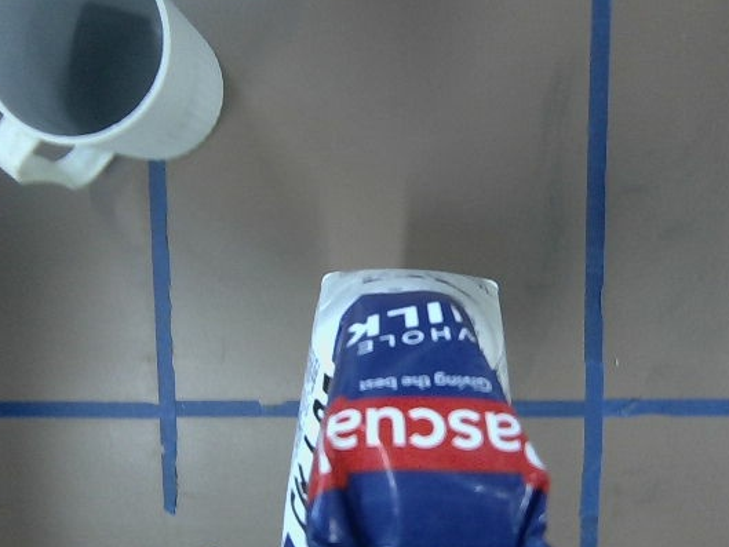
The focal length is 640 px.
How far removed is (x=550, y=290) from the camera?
35.7 cm

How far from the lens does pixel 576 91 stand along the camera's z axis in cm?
34.8

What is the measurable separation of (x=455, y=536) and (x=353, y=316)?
80mm

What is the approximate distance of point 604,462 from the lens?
36.2 cm

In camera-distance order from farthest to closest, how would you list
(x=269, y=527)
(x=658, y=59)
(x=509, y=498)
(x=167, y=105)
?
(x=269, y=527)
(x=658, y=59)
(x=167, y=105)
(x=509, y=498)

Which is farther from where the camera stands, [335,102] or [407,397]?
[335,102]

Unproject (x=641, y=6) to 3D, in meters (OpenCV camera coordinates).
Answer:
(0.145, -0.140, 0.343)

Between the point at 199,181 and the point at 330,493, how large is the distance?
10.27 inches

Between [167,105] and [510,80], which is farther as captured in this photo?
[510,80]

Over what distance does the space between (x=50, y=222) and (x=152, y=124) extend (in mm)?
127

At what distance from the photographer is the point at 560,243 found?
13.96 inches

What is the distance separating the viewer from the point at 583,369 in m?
0.36

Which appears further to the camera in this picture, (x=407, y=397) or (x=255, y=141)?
(x=255, y=141)

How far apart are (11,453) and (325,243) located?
0.754ft

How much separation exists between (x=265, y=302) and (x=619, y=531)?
242mm

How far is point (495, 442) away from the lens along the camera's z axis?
0.14 meters

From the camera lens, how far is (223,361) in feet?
1.21

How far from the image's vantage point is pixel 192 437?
373mm

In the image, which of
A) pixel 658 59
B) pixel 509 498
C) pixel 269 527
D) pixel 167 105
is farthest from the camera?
pixel 269 527

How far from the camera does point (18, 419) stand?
378 mm

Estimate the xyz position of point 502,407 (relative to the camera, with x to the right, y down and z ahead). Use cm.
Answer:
(3.3, 3.2, 15.5)

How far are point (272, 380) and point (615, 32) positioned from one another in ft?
0.87

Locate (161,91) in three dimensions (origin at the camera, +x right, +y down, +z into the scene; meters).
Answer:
(-0.084, -0.075, 0.267)
